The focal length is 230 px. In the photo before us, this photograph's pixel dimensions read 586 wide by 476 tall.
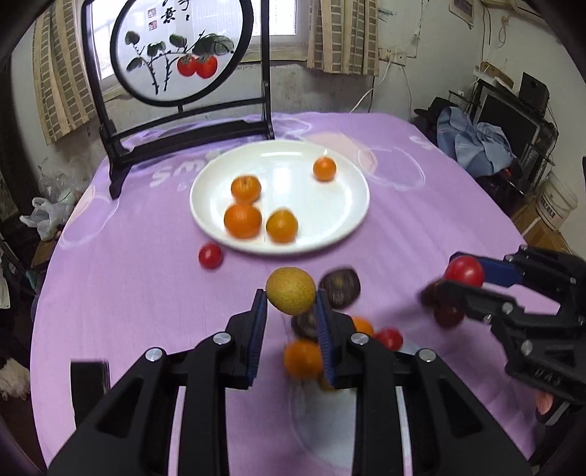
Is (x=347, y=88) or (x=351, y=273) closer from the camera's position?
(x=351, y=273)

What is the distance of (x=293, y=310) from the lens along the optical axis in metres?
0.111

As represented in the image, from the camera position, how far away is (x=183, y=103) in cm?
33.0

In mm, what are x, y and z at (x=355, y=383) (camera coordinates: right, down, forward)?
(24, 51, 67)

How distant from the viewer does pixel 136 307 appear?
21.4 centimetres

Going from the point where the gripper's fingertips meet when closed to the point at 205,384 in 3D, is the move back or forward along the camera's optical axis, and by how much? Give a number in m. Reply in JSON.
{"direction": "back", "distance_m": 0.077}

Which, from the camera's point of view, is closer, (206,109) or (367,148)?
(206,109)

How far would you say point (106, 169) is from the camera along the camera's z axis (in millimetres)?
407

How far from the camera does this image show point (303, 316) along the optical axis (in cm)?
20.0

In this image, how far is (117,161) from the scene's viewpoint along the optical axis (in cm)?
35.5

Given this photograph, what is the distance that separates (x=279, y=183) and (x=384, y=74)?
1082mm

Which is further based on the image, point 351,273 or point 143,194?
point 143,194

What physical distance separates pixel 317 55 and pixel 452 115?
726 mm

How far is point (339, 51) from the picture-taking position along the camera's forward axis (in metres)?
0.623

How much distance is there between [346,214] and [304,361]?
204 mm

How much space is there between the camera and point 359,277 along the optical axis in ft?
0.821

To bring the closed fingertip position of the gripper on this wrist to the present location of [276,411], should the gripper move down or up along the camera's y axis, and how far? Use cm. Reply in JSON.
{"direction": "down", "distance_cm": 11.7}

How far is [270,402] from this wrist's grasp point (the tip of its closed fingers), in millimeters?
117

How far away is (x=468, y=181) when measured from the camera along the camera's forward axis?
387 millimetres

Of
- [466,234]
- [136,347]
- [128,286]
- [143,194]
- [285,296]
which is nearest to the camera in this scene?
[285,296]

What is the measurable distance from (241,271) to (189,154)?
0.317 m

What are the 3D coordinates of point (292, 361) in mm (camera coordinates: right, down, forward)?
(2, 100, 168)

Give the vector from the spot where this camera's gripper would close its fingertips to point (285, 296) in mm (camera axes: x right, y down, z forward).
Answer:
(-2, -7, -21)

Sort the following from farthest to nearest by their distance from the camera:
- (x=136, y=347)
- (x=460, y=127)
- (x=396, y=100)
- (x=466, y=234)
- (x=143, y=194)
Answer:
(x=396, y=100) → (x=460, y=127) → (x=143, y=194) → (x=466, y=234) → (x=136, y=347)

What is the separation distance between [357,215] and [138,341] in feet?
0.994

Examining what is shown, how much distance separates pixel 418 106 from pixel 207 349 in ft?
5.043

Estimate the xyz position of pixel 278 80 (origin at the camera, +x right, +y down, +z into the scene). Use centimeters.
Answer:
(-5.3, -74.4, 85.0)
